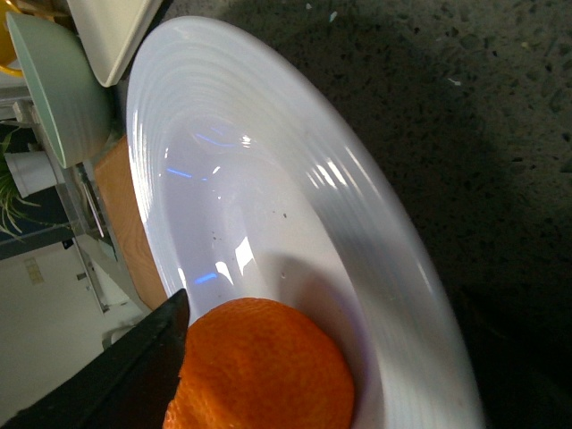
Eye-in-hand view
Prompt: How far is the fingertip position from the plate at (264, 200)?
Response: 6.4 cm

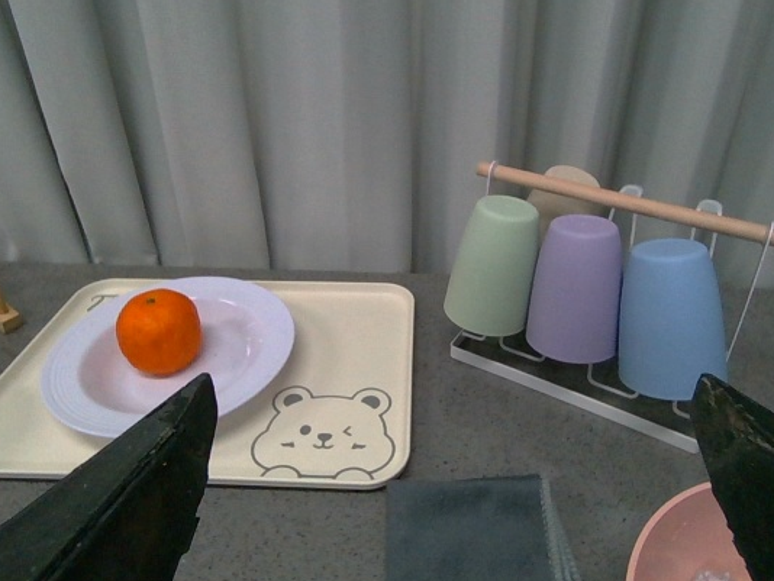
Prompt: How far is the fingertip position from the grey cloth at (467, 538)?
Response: 33.6 cm

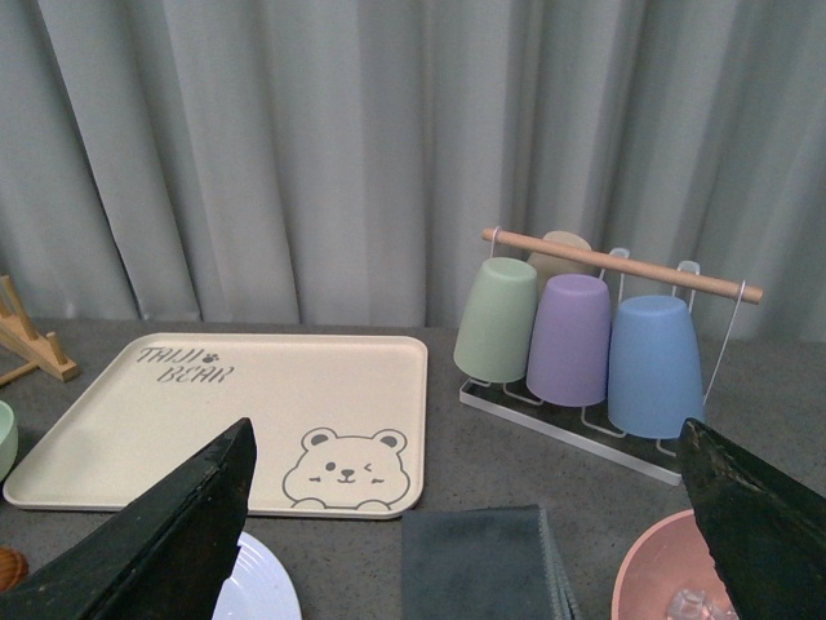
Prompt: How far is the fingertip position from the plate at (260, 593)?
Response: 32.2 cm

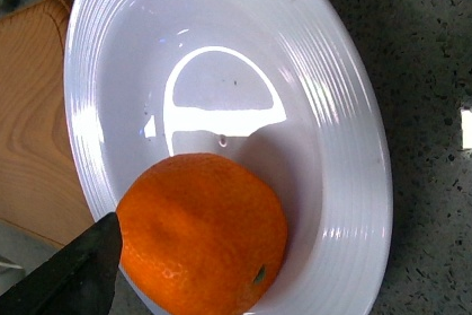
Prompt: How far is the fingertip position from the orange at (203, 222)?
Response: 7.7 cm

